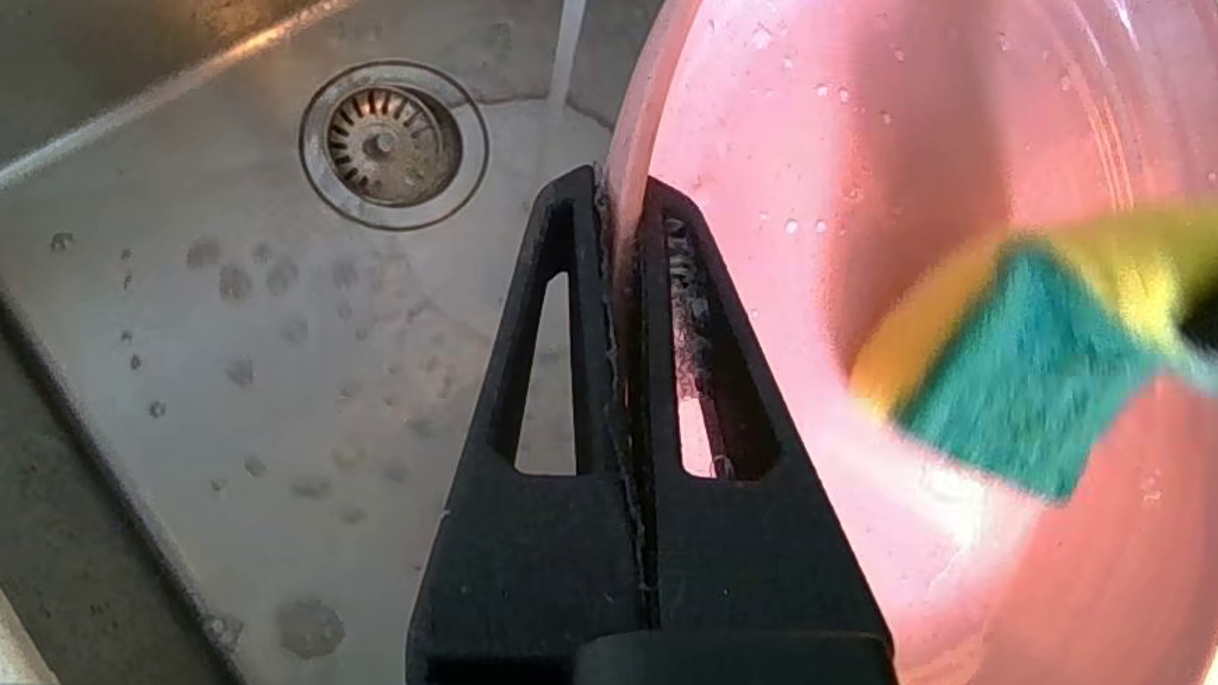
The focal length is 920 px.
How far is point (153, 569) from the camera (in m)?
0.455
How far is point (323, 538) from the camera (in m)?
0.489
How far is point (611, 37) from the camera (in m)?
0.630
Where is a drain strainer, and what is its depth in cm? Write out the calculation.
Location: (392, 120)
Opposite edges: (302, 145), (485, 145)
Span in pixels = 485 - 302 = 183 px
True span ~ 11.5 cm
Depth = focal length * true span / span in pixels = 920 * 11.5 / 183 = 57.8 cm
